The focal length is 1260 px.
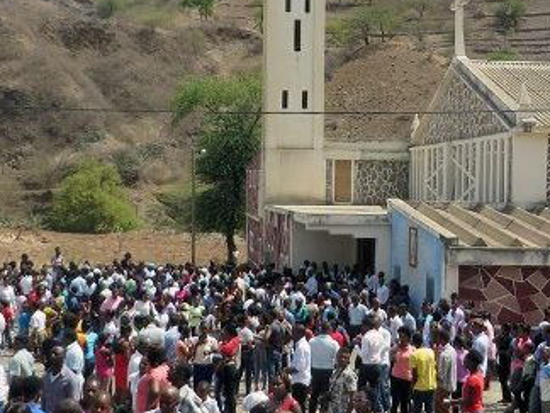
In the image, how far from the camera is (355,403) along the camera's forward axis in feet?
31.1

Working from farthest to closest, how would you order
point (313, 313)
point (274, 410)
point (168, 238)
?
1. point (168, 238)
2. point (313, 313)
3. point (274, 410)

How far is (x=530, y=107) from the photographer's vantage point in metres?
30.6

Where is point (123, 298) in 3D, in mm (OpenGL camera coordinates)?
(-2599, -1568, -21627)

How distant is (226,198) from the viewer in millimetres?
53460

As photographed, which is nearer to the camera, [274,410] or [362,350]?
[274,410]

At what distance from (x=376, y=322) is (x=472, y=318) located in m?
4.94

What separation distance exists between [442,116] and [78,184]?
100.0ft

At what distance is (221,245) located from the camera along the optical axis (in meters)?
59.3

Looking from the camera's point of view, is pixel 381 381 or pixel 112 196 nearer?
pixel 381 381

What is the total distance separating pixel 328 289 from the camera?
2527 cm

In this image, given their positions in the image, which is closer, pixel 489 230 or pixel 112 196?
pixel 489 230

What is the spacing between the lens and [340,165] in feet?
137

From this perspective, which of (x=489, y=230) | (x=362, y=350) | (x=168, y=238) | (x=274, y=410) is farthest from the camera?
(x=168, y=238)

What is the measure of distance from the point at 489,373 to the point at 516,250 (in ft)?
13.1

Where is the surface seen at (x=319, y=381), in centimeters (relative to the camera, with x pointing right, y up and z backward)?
(54, -212, -1532)

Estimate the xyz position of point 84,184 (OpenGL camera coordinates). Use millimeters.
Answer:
(-9678, 1119, -64018)

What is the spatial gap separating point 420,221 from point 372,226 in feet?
21.0

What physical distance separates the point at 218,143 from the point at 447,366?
129 feet

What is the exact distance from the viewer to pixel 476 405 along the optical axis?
14.0 metres

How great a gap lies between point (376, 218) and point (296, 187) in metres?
8.15

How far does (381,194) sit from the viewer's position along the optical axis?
138ft

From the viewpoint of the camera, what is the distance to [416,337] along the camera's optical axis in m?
15.7
